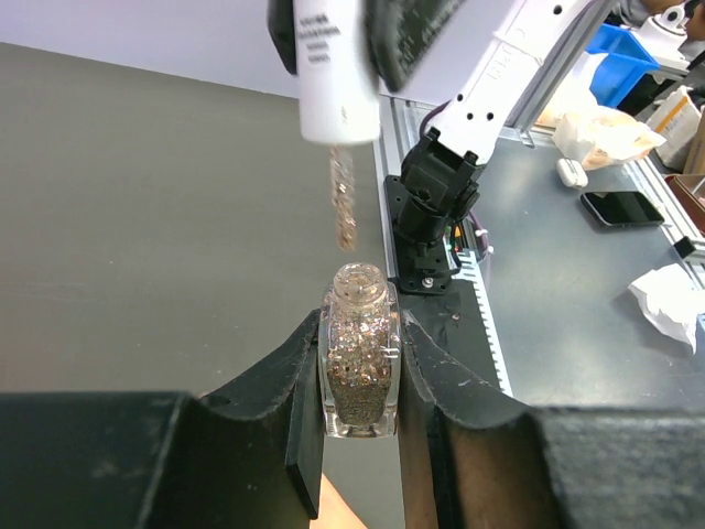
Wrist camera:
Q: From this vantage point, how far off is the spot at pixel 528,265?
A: 595 millimeters
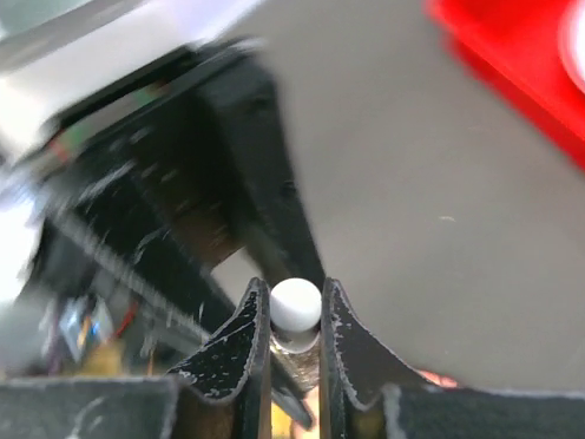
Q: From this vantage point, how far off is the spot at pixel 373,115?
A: 535 millimeters
